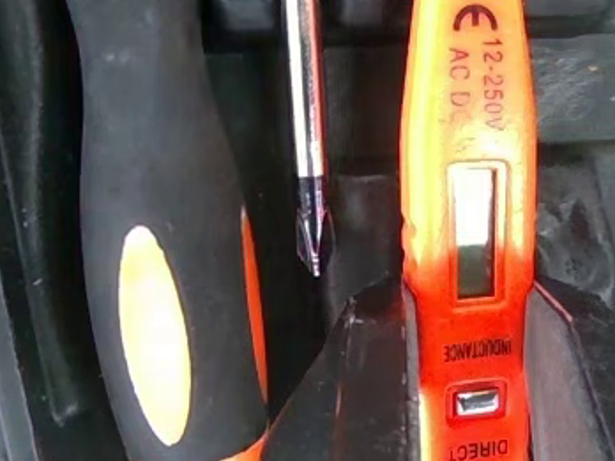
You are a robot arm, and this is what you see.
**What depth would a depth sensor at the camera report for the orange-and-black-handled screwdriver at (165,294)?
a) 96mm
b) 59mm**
a

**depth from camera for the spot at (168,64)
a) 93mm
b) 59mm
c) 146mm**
a

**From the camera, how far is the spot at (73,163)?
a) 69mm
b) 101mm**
b

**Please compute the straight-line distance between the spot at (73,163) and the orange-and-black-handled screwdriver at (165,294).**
22mm.

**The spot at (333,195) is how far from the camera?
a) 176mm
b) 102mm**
b

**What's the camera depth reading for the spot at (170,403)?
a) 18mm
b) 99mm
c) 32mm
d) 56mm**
b

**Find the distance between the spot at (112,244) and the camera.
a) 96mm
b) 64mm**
a

